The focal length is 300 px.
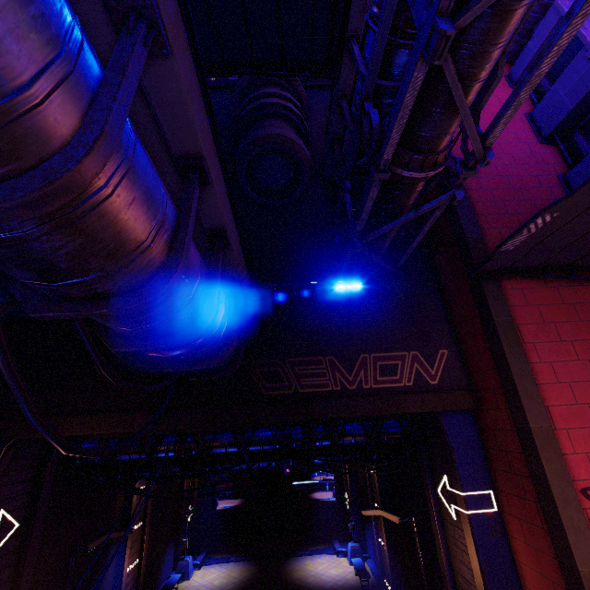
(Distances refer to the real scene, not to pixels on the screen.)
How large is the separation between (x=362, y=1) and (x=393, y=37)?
5.50ft

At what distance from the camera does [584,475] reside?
6.38 meters

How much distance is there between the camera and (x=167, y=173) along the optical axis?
12.8 feet

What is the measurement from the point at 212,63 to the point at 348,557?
28466 millimetres

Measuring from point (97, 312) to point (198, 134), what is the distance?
7.27 ft

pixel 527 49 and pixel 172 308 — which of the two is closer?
pixel 172 308

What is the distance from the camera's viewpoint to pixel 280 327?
377 inches

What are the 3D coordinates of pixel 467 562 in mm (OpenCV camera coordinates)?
(4834, 7489, 8250)

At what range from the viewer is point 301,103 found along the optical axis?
13312 millimetres

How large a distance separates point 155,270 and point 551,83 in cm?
1507

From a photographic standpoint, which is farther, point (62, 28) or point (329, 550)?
point (329, 550)

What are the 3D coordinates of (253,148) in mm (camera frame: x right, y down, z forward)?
(-1332, -4640, 9367)

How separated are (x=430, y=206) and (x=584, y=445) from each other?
6.39m

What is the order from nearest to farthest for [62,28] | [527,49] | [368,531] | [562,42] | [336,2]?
[62,28] → [562,42] → [336,2] → [527,49] → [368,531]

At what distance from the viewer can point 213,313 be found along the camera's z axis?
4.63 metres

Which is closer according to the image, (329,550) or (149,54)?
(149,54)

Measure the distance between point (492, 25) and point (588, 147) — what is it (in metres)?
8.58

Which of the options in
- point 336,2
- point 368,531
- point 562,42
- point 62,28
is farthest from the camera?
point 368,531

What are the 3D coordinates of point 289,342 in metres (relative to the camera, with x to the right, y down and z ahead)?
(-0.16, 1.50, 9.34)

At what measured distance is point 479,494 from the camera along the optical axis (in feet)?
26.2

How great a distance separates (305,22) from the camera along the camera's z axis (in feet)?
25.8

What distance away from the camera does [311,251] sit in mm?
11008

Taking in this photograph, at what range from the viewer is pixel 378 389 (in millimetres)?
8734
